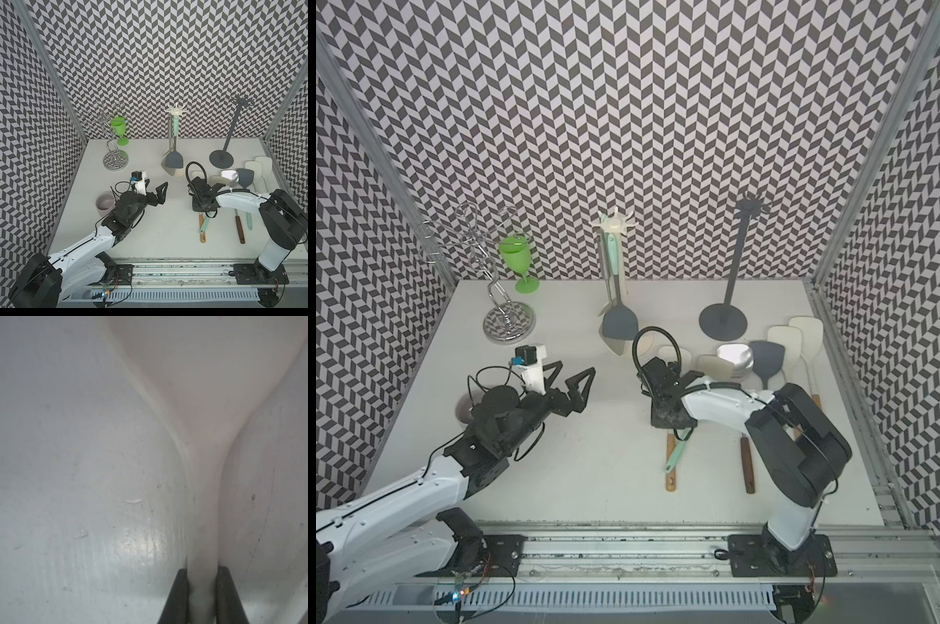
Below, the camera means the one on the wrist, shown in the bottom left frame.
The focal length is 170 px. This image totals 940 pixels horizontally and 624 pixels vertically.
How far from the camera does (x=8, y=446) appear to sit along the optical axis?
4.23 inches

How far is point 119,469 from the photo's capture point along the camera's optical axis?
0.10m

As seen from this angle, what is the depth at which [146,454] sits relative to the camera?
0.09 m

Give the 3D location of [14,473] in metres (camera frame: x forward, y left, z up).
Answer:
(0.109, 0.072, -0.002)

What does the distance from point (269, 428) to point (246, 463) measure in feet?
0.06

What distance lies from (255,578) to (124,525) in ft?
0.26

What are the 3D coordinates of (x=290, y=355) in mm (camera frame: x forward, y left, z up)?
(68, -61, 48)

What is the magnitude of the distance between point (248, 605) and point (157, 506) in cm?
7.5

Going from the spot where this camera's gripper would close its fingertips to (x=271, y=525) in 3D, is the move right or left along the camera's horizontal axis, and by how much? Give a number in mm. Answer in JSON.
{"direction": "right", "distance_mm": 43}

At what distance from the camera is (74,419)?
9.7 cm

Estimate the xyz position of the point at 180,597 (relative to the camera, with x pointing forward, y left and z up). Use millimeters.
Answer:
(70, -11, -50)

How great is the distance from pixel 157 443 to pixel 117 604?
92 millimetres

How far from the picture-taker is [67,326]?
0.300 ft

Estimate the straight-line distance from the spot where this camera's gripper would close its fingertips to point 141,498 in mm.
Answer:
46

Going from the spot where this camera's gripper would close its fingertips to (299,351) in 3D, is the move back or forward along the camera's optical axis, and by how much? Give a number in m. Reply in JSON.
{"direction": "back", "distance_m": 0.025}

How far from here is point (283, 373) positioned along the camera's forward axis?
0.229 ft

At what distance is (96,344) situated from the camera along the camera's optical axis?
0.09 m

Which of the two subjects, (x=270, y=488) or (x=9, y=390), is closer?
(x=270, y=488)

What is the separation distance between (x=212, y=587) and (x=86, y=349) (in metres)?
0.12

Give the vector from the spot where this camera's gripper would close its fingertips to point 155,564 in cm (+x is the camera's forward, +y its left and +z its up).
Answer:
(0.7, 1.8, 0.2)

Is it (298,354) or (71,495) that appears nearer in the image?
(298,354)

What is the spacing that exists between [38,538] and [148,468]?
7.5 centimetres

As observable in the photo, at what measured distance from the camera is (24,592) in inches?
4.72

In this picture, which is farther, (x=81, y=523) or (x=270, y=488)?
(x=81, y=523)

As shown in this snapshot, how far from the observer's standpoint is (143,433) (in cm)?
9.0
